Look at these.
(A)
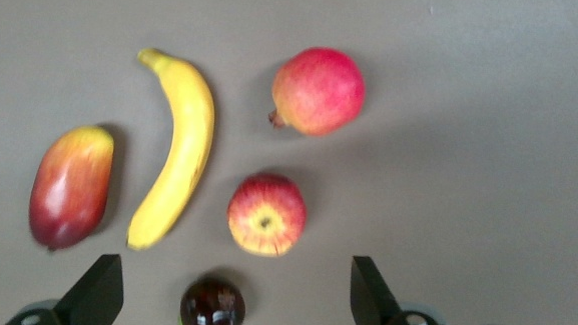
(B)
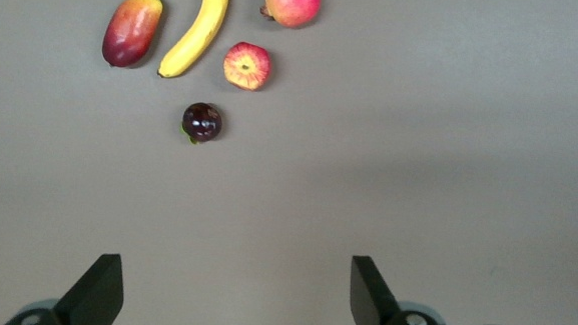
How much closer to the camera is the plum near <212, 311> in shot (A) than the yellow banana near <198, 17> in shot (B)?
23.1 centimetres
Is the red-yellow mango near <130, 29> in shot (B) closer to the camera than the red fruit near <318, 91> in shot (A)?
No
